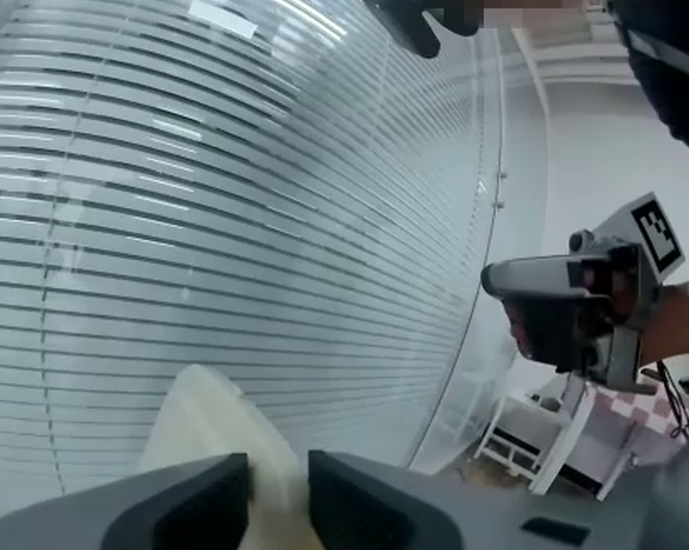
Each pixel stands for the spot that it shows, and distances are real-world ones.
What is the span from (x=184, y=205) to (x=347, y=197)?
0.182m

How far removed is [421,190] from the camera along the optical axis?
16.34 inches

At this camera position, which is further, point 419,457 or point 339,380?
point 419,457

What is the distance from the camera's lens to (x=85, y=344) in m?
0.123

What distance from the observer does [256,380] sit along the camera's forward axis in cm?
23.8

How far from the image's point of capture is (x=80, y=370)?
118mm

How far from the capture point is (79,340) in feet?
0.390

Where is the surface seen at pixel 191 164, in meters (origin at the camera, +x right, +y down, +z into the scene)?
(-0.117, -0.097, 0.179)

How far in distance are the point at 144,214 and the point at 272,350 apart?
0.179 meters

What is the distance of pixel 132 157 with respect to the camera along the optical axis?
0.478 ft

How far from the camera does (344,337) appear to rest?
0.326 meters

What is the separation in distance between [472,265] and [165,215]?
0.638 m

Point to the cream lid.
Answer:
[226, 425]

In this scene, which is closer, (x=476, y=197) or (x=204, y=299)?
(x=204, y=299)

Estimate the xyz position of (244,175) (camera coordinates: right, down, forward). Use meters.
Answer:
(-0.084, -0.092, 0.213)

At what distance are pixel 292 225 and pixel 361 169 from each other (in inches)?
4.85

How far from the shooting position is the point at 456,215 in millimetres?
516

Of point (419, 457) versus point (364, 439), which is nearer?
point (364, 439)
